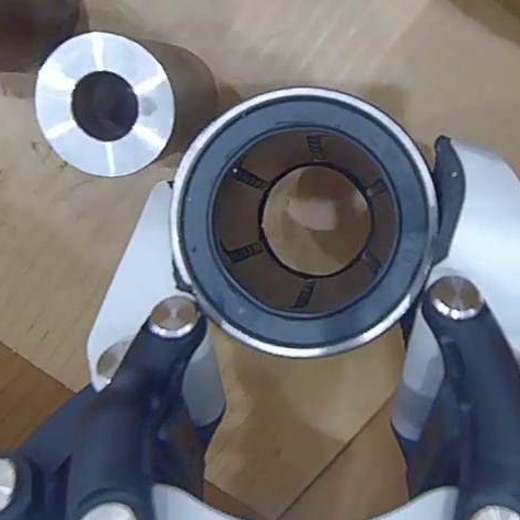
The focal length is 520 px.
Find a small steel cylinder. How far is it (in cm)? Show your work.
Location: (118, 103)
Edge pixels: (110, 175), (136, 41)
Span in the image = sqrt((136 - 110)^2 + (175 - 41)^2) = 136 px
Actual span ≈ 3.6 cm
Depth = focal length * actual span / span in the image = 520 * 3.6 / 136 = 13.8 cm
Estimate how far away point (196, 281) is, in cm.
9.7
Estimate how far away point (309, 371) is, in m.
0.21
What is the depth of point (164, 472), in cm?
7.2
